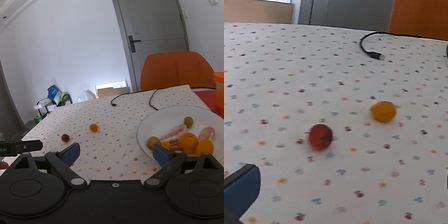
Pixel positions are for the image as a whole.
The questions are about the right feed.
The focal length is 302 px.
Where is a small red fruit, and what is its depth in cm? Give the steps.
Location: (320, 136)
Opposite edges: (310, 146), (330, 127)
Size in the image = √((330 - 310)² + (146 - 127)²) = 28 px
True size ≈ 2.6 cm
Depth = focal length · true size / size in the image = 302 · 2.6 / 28 = 28.0 cm
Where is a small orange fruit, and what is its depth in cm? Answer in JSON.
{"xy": [382, 111], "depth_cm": 33.8}
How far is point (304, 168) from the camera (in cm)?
26.1
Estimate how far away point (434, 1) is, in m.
0.769
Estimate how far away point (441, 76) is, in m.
0.479
